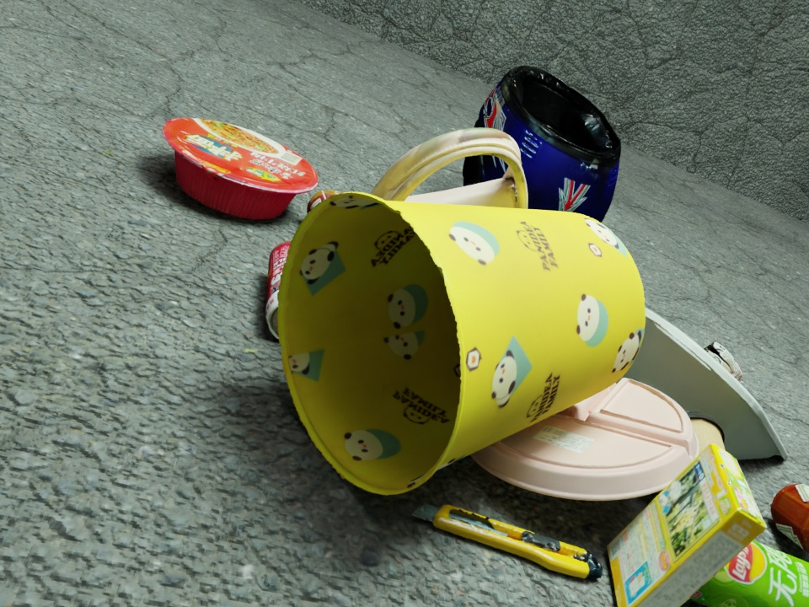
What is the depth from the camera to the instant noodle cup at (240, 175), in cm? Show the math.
Opposite edges: (162, 131), (317, 182)
True span across the line of sight ≈ 20.7 cm
Span in pixels = √((317 − 162)² + (182 − 131)²) = 163 px
Focal length ≈ 770 px
Distance from the camera = focal length × true span ÷ span in pixels = 770 × 20.7 ÷ 163 = 97.8 cm
